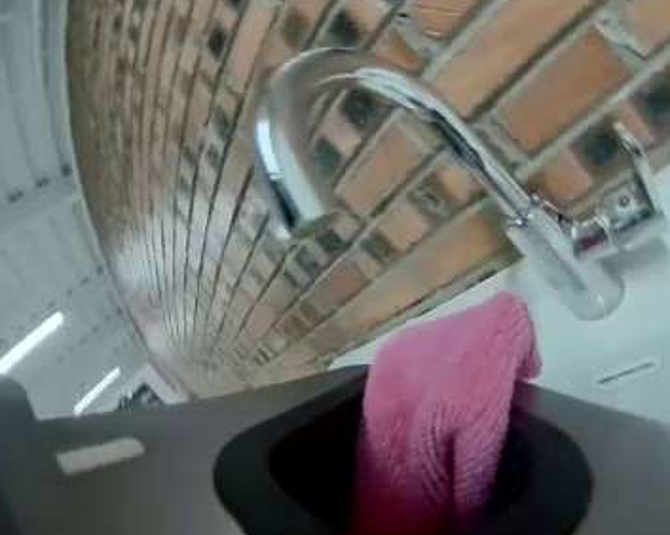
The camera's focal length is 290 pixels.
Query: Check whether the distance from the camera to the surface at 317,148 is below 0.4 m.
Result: yes
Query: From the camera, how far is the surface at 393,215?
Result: 0.320 m
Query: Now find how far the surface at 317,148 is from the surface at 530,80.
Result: 0.243 m
